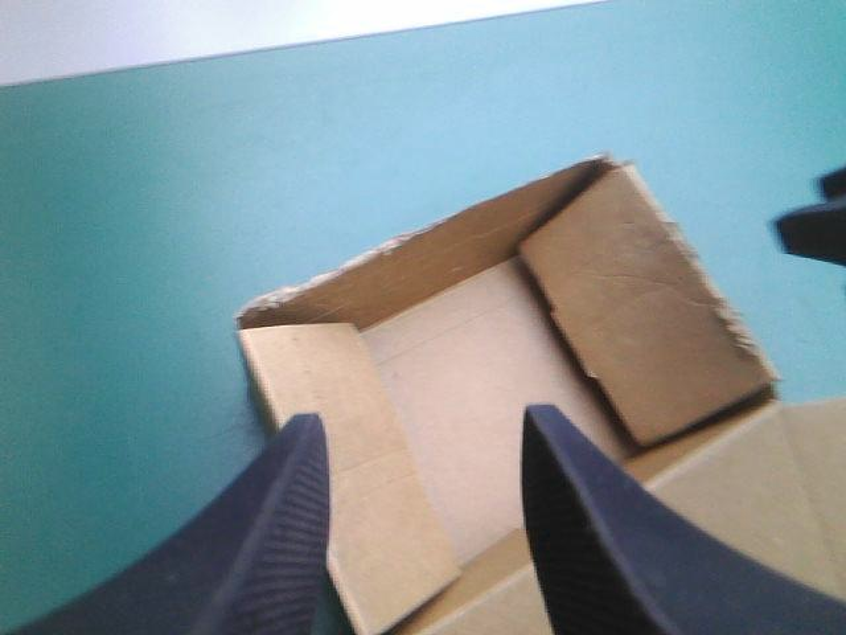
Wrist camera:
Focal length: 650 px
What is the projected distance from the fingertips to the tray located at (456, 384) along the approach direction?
About 330 mm
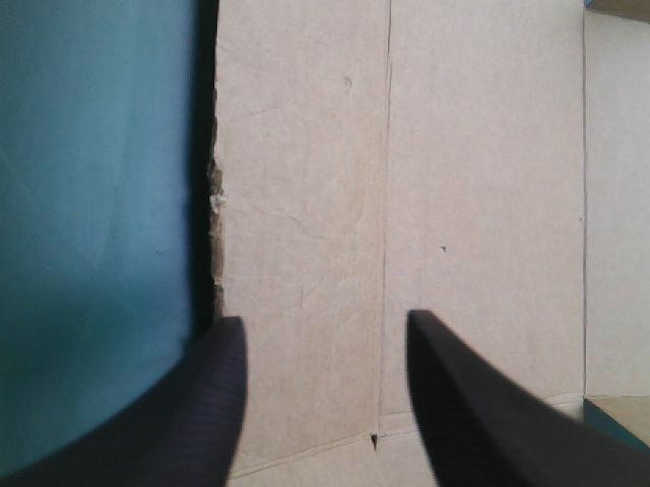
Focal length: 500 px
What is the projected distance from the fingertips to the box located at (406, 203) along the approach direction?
About 153 mm
